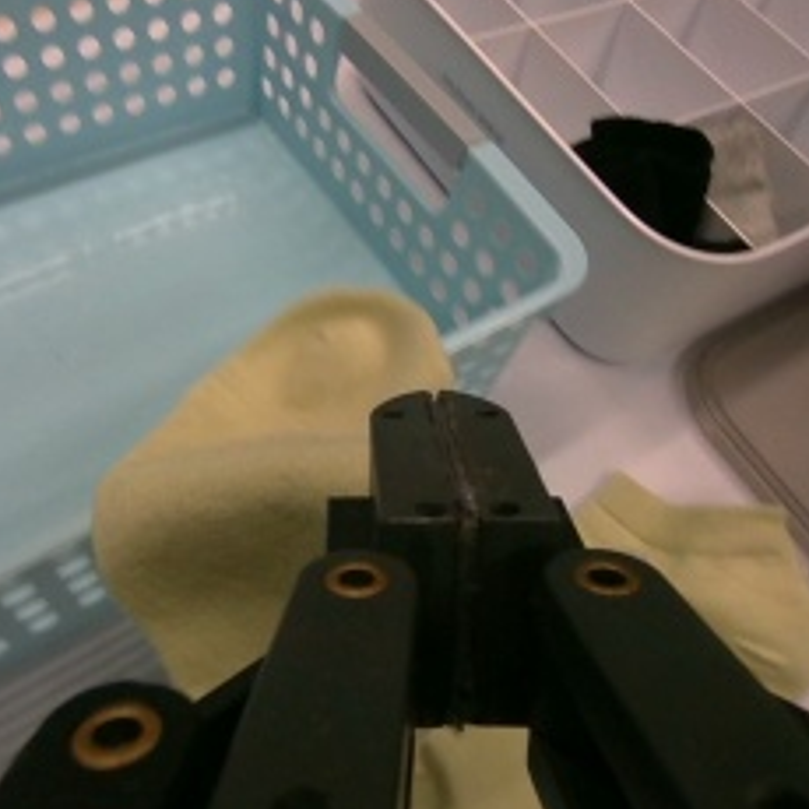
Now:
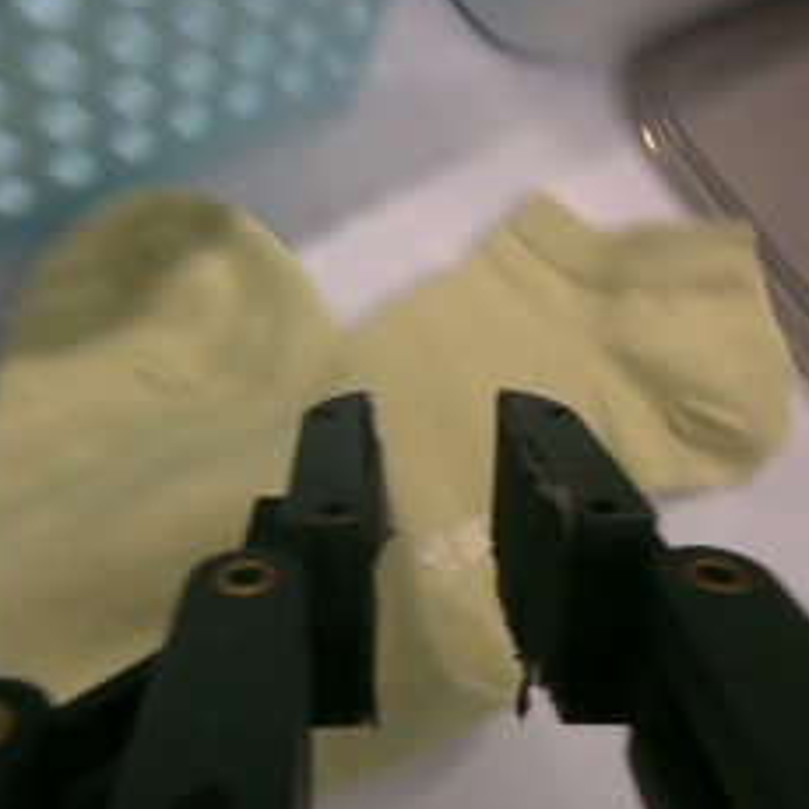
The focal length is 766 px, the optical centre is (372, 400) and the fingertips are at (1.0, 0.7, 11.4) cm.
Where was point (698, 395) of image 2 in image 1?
[750, 638]
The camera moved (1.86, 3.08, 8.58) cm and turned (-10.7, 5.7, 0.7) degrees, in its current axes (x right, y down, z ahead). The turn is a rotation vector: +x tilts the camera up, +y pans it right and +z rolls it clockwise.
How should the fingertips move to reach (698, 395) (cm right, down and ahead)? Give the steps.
Same point in image 1: (750, 638)
Lens distortion: small
Corrected for the turn = (750, 638) rotated by (10.7, -5.7, -0.7) degrees = (649, 478)
Disparity in y = 478 - 395 = 83 px
Pixels from centre = 478 - 400 = 78 px
Depth = (focal length * move down - pixels from centre * move ahead) / disparity = (766 * 3.08 - 78 * 8.58) / 83 = (2359.28 - 669.24) / 83 = 1690.04 / 83 = 20.4 cm
Right of the camera = (x - centre x) * depth / focal length = (698 - 372) * 20.4 / 766 = 8.7 cm
Down from the camera = (y - centre y) * depth / focal length = (395 - 400) * 20.4 / 766 = -0.1 cm
From the fingertips = (right, down, depth) - fingertips = (8.7, -0.1, 20.4) - (1.0, 0.7, 11.4) = (7.7, -0.8, 9.0) cm
Between the fingers? no
